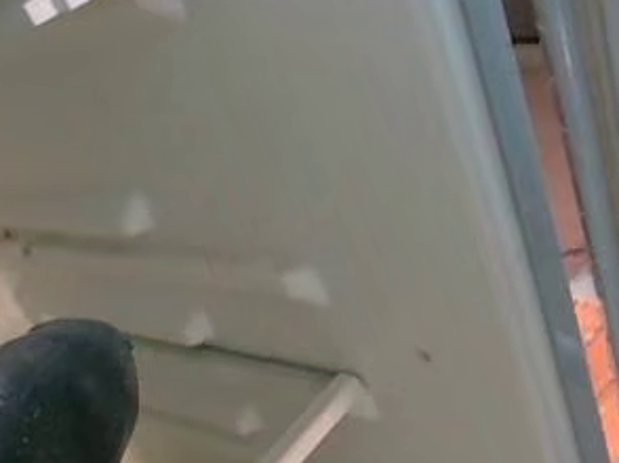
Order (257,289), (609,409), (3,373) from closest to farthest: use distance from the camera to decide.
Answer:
(3,373), (609,409), (257,289)

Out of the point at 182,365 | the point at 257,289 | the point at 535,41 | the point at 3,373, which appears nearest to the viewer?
the point at 3,373

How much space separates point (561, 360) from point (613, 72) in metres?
0.111

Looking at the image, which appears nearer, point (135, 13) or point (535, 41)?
point (535, 41)

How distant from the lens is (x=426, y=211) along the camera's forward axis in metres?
0.270

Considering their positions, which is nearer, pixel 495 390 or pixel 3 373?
pixel 3 373

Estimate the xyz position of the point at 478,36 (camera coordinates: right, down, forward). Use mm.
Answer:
(44, -51, 229)

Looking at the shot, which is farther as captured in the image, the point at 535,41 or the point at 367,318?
the point at 367,318

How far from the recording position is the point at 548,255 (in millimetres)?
260

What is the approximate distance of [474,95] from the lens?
23.8 cm

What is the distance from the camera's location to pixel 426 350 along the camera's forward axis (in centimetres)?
31.3

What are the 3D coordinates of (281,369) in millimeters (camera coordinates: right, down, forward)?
(-13, 61, 379)

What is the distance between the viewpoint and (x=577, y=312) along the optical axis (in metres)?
0.268

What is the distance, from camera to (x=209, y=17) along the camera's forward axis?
0.271 meters

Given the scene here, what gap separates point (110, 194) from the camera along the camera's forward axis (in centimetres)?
37.7

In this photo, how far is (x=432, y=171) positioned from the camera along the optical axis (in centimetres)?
25.8

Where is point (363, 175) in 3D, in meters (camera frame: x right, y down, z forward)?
(0.017, -0.017, 0.275)

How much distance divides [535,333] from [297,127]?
0.103m

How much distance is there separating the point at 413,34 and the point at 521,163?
48mm

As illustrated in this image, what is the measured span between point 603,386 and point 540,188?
7.9 cm

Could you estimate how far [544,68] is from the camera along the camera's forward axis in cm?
22.1

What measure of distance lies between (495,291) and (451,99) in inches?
2.68

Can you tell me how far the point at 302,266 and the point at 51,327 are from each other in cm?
23.3
